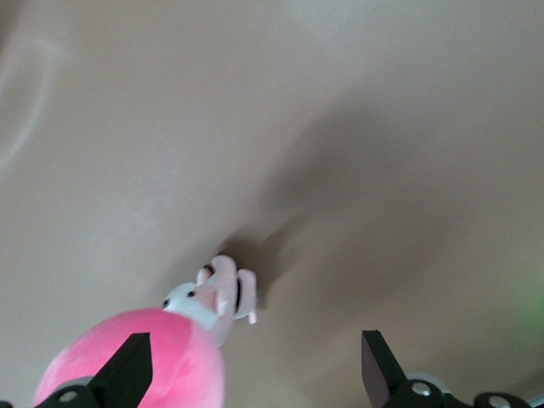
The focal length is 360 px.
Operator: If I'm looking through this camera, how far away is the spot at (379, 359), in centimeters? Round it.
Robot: 12
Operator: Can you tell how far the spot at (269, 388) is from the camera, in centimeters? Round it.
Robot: 80
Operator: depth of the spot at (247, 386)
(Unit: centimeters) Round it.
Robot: 81
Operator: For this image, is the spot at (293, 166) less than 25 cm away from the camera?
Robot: no
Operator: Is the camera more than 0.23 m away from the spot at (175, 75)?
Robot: yes
